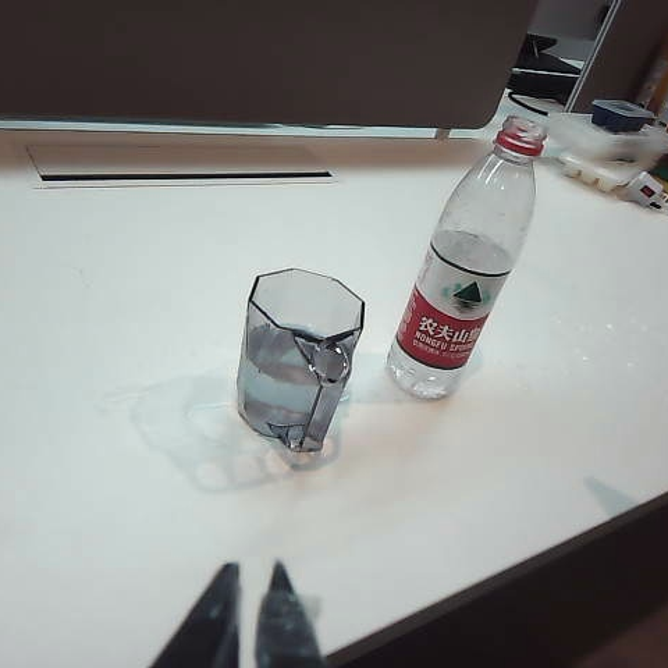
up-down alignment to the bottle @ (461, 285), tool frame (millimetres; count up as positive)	-113
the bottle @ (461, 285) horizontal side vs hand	right
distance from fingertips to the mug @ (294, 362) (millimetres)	309
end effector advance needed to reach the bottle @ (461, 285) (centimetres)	35.9
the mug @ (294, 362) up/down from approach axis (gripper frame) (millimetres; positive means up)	-131
